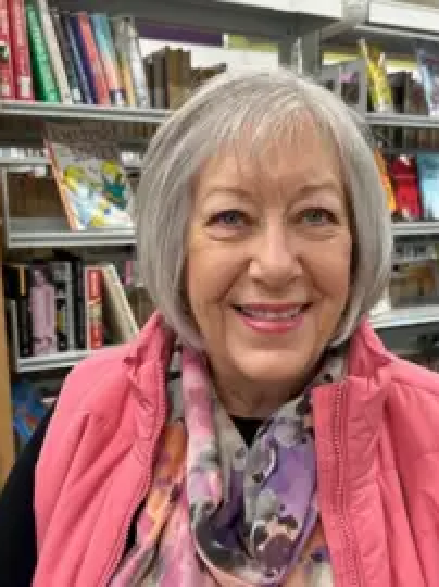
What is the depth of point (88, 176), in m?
2.072
